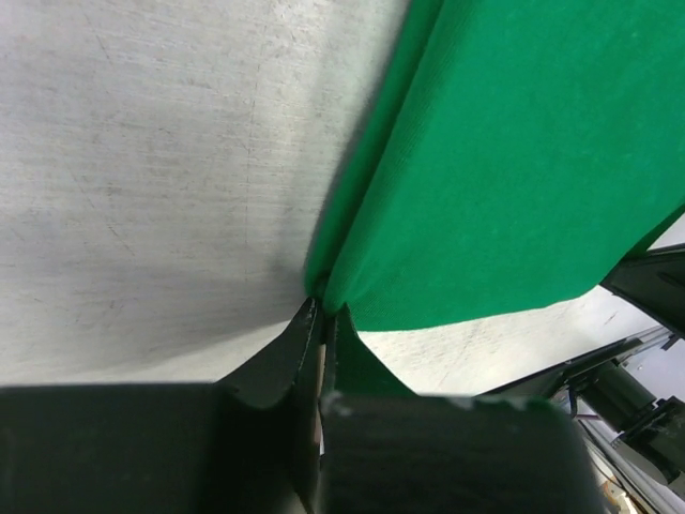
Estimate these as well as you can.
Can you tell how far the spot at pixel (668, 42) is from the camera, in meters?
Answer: About 0.143 m.
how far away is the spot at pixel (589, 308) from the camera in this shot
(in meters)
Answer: About 0.335 m.
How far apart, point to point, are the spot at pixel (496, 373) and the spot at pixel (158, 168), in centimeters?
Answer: About 29.8 cm.
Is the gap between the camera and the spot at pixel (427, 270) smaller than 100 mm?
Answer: No.
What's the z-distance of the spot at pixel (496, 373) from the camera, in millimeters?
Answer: About 321 mm.
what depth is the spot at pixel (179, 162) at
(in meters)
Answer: About 0.092 m.
